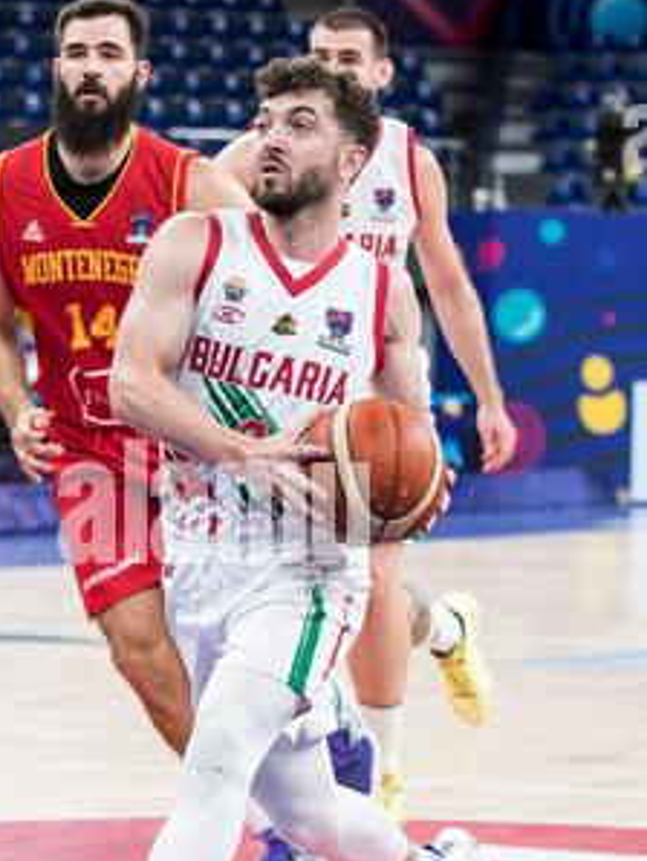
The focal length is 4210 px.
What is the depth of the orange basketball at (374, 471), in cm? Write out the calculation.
Opposite edges: (374, 396), (374, 545)
Actual span ~ 27.5 cm
Span in the image = 545 - 396 = 149 px
Depth = focal length * actual span / span in the image = 4210 * 27.5 / 149 = 777.0 cm
